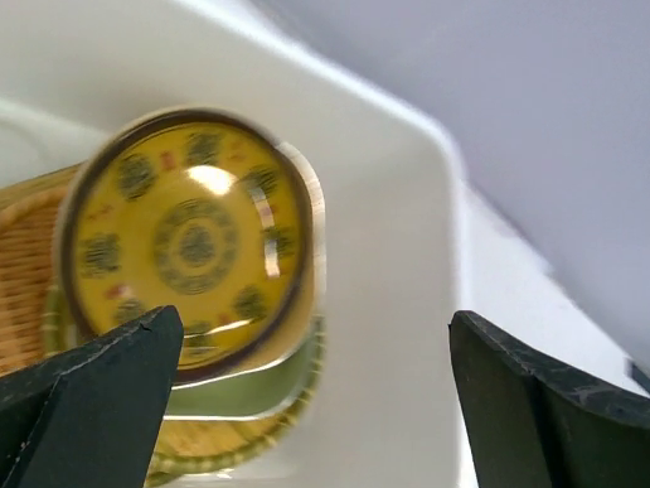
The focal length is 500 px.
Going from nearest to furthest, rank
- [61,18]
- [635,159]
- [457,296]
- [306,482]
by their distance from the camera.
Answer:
[61,18] → [457,296] → [306,482] → [635,159]

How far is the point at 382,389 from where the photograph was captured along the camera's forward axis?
35.6 centimetres

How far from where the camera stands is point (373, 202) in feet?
1.351

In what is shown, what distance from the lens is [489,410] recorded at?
0.110 metres

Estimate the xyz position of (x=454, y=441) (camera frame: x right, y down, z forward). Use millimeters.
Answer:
(80, 122, 298)

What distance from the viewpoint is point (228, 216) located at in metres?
0.305

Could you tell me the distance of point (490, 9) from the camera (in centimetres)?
47.4

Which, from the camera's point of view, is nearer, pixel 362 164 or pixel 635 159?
pixel 362 164

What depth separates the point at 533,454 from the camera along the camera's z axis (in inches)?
3.38

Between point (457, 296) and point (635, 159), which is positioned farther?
point (635, 159)

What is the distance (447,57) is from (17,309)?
0.463 m

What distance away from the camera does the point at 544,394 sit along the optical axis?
8.3 cm

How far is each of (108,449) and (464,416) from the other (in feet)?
0.293

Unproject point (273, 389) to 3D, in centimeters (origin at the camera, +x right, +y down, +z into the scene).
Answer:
(-3.2, 9.2, 31.0)

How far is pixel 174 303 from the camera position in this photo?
28.9 centimetres

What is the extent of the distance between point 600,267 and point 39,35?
73.3 cm

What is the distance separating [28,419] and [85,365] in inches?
0.79

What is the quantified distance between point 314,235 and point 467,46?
322mm

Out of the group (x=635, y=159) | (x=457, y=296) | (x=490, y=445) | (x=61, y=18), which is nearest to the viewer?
(x=490, y=445)

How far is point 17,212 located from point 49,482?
0.232 m

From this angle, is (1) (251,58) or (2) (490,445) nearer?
(2) (490,445)

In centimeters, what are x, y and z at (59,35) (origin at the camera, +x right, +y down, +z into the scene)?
(-15.4, -12.0, 29.1)

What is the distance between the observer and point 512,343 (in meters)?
0.110
